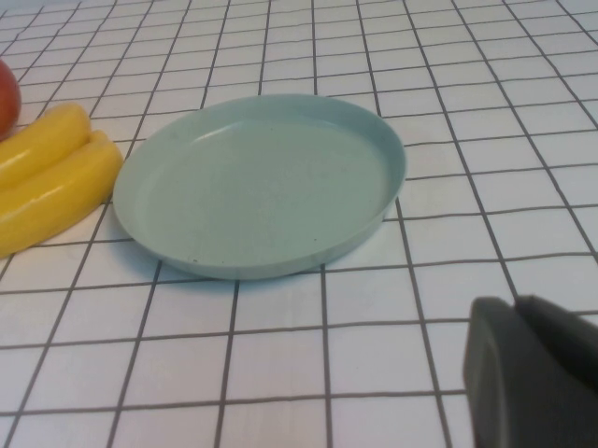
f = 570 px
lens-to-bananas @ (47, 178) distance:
365mm
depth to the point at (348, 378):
266mm
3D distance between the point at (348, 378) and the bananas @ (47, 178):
233mm
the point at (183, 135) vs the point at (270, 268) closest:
the point at (270, 268)
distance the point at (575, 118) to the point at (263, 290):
269mm
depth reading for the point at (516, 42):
522mm
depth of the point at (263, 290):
315mm
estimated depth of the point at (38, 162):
375mm
